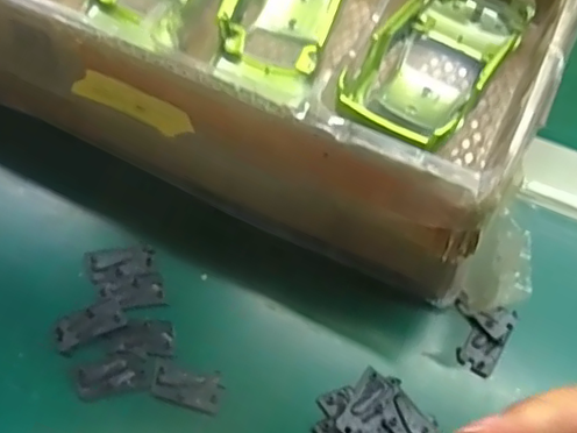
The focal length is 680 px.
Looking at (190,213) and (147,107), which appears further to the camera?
(190,213)

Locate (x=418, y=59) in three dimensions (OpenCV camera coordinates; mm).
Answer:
(66, -81, 345)

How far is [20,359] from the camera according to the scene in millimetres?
329

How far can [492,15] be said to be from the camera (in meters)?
0.351

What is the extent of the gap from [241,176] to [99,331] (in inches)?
4.00

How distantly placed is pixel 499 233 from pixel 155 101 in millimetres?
178

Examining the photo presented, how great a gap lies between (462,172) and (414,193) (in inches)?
0.79

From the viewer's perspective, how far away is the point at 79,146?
0.675 m

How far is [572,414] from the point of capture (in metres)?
0.156

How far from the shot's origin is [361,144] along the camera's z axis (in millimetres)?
267

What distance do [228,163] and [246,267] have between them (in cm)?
44.4

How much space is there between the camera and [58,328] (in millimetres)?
332

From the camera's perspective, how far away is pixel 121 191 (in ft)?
2.323

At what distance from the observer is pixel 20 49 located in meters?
0.323

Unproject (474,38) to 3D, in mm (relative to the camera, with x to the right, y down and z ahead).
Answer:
(94, -91, 341)

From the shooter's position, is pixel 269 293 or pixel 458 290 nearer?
pixel 458 290

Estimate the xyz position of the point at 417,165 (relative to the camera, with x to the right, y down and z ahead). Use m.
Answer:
(0.050, -0.020, 0.263)

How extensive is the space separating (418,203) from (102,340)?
0.166 meters

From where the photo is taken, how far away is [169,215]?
0.733 meters

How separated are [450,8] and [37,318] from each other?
0.865 feet
